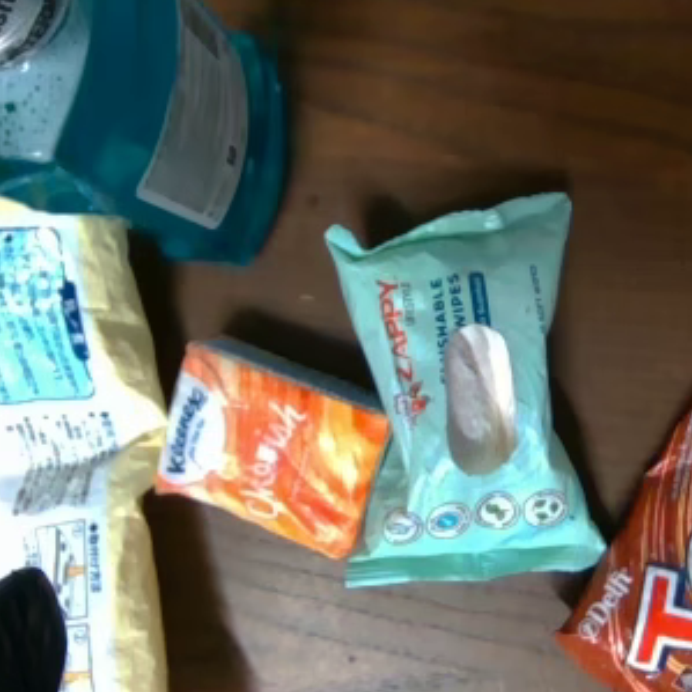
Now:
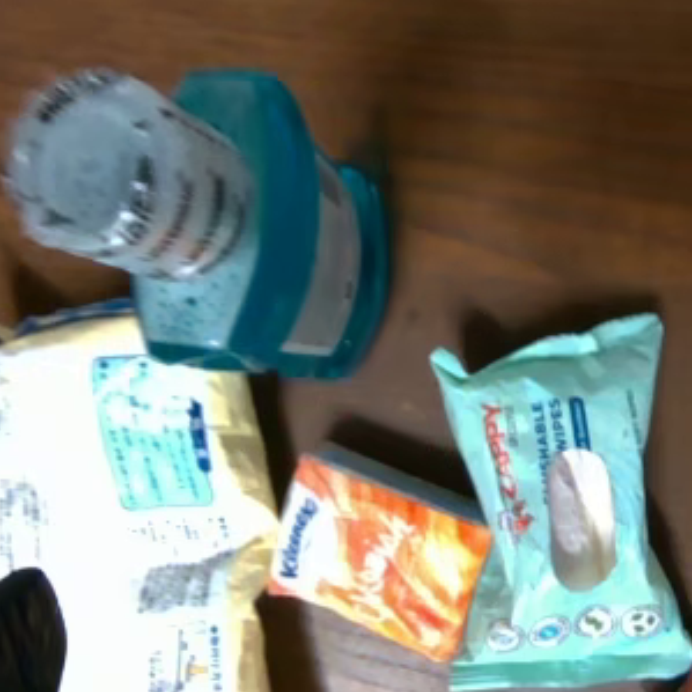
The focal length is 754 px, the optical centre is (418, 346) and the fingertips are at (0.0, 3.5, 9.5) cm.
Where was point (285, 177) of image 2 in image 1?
out of view
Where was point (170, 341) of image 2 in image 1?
out of view
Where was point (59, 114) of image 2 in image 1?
out of view
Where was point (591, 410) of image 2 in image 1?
[492, 285]
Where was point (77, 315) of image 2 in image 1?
out of view
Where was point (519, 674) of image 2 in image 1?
[418, 568]
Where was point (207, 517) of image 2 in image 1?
[88, 411]
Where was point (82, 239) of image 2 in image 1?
out of view
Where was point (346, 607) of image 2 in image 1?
[237, 504]
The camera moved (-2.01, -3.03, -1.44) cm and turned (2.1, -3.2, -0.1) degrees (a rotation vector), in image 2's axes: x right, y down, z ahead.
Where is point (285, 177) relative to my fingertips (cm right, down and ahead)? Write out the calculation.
In image 1: out of view, so can't triangulate
Estimated depth ~ 16.6 cm
Right of the camera = (x - centre x) * depth / focal length = (285 - 418) * 16.6 / 754 = -2.9 cm
Down from the camera = (y - centre y) * depth / focal length = (177 - 346) * 16.6 / 754 = -3.7 cm
Offset = (right, down, depth) - fingertips = (-2.9, -3.7, 16.6) - (0.0, 3.5, 9.5) = (-2.9, -7.2, 7.1) cm
Between the fingers? no
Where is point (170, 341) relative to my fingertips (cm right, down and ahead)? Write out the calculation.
In image 1: out of view, so can't triangulate
Estimated depth ~ 16.2 cm
Right of the camera = (x - centre x) * depth / focal length = (170 - 418) * 16.2 / 754 = -5.3 cm
Down from the camera = (y - centre y) * depth / focal length = (341 - 346) * 16.2 / 754 = -0.1 cm
Offset = (right, down, depth) - fingertips = (-5.3, -0.1, 16.2) - (0.0, 3.5, 9.5) = (-5.3, -3.6, 6.7) cm
Between the fingers? no
